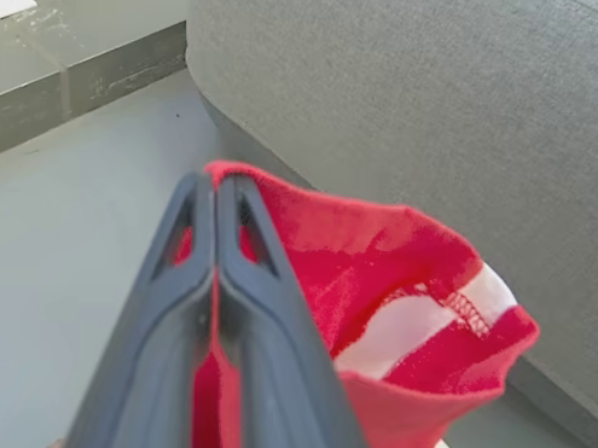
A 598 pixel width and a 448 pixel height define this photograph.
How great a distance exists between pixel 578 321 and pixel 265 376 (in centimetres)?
36.1

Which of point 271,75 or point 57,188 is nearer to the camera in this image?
point 271,75

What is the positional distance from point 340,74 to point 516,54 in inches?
4.47

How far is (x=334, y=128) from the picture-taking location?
435 millimetres

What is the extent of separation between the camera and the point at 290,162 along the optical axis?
48.7 centimetres

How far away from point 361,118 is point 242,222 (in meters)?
0.33

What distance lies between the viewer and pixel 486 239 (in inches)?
15.74

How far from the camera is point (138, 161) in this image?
596mm

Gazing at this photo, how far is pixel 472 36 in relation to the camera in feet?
1.14

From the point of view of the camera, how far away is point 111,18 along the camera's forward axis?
0.62 metres

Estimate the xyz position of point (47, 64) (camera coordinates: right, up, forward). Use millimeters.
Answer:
(-254, 162, 553)

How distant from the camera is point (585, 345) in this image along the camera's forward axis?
1.292ft

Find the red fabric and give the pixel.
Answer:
(387, 288)

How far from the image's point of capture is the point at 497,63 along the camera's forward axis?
34.5 centimetres

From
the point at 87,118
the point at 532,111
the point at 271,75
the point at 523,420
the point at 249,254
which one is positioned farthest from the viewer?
the point at 87,118

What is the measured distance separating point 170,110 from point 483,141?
393 mm

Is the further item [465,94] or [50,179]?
[50,179]

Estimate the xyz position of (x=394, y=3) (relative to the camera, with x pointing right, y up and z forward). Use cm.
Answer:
(5.8, 13.7, 36.5)
